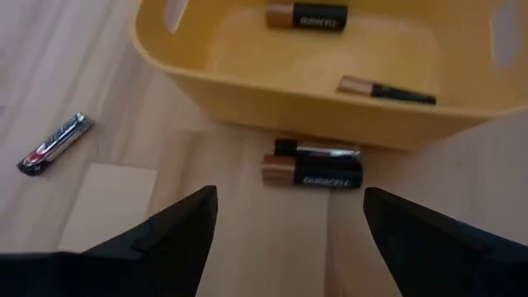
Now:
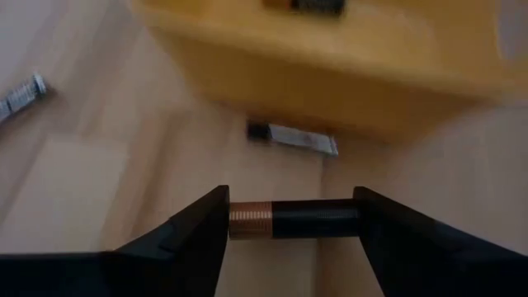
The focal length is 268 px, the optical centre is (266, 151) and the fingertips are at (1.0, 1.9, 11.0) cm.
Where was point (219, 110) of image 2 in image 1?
[234, 130]
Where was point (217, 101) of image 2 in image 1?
[232, 123]
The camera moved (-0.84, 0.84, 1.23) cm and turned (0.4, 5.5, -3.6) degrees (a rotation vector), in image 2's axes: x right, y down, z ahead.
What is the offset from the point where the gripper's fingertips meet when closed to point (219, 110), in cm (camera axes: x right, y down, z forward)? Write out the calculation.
Same point in image 1: (234, 130)
Lens distortion: small
Without the rotation = (234, 130) rotated by (-0.4, -5.5, 3.6) degrees = (209, 129)
Shift in y = 129 - 110 = 19 px
Pixels from centre = 129 - 151 = -22 px
Depth = (focal length × move down - pixels from centre × move ahead) / shift = (268 × 0.84 - (-22) × 1.23) / 19 = (225.12 - (-27.06)) / 19 = 252.18 / 19 = 13.3 cm
Right of the camera = (x - centre x) × depth / focal length = (219 - 266) × 13.3 / 268 = -2.3 cm
Down from the camera = (y - centre y) × depth / focal length = (110 - 151) × 13.3 / 268 = -2.0 cm
From the fingertips = (right, down, depth) - fingertips = (-2.3, -2.0, 13.3) - (1.0, 1.9, 11.0) = (-3.3, -3.9, 2.3) cm
Between the fingers? no
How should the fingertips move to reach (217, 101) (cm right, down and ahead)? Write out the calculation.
Same point in image 1: (232, 123)
Lens distortion: small
Without the rotation = (232, 123) rotated by (-0.4, -5.5, 3.6) degrees = (207, 122)
Shift in y = 122 - 101 = 21 px
Pixels from centre = 122 - 151 = -29 px
Depth = (focal length × move down - pixels from centre × move ahead) / shift = (268 × 0.84 - (-29) × 1.23) / 21 = (225.12 - (-35.67)) / 21 = 260.79 / 21 = 12.4 cm
Right of the camera = (x - centre x) × depth / focal length = (217 - 266) × 12.4 / 268 = -2.3 cm
Down from the camera = (y - centre y) × depth / focal length = (101 - 151) × 12.4 / 268 = -2.3 cm
From the fingertips = (right, down, depth) - fingertips = (-2.3, -2.3, 12.4) - (1.0, 1.9, 11.0) = (-3.3, -4.2, 1.4) cm
Between the fingers? no
